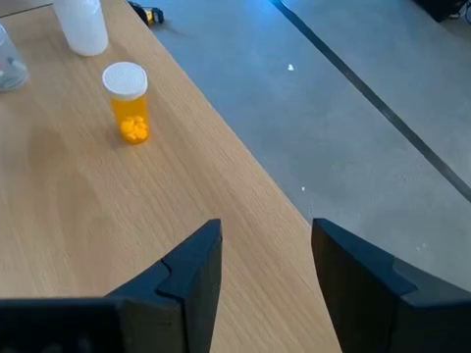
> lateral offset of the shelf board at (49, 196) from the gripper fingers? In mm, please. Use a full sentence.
Measured sideways from the fingers, the position of the shelf board at (49, 196) is 142 millimetres to the left.
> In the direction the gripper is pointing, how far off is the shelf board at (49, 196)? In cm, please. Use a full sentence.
Along where the gripper points, the separation between its tips and the shelf board at (49, 196) is 10.0 centimetres.
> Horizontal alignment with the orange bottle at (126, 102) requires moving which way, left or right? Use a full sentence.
With the gripper as reference, the orange bottle at (126, 102) sits to the left.
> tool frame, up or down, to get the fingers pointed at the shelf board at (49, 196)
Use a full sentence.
In the gripper frame, the vertical direction toward the shelf board at (49, 196) is down.
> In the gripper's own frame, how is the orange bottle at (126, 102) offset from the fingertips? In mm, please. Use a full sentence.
In the gripper frame, the offset from the fingertips to the orange bottle at (126, 102) is 84 millimetres to the left, 30 millimetres up and 108 millimetres forward.
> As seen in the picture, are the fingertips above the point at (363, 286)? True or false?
True.
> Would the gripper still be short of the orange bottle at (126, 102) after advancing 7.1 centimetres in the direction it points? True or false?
true
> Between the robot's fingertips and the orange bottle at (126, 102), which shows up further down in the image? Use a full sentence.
In the image, the robot's fingertips appear further down.
